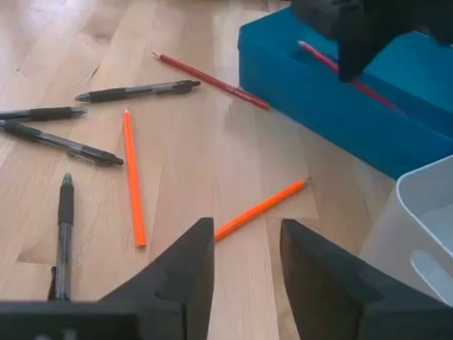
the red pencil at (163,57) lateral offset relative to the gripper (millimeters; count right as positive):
-74
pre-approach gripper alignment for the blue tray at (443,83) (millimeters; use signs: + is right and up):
272, 29
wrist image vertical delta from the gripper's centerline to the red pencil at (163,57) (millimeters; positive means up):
58
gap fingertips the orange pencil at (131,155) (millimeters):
232
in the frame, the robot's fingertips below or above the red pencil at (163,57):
below
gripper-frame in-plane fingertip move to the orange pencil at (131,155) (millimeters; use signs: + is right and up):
-87, -29
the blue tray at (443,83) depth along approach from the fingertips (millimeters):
332
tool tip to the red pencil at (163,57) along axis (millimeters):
372
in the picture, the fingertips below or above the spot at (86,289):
above
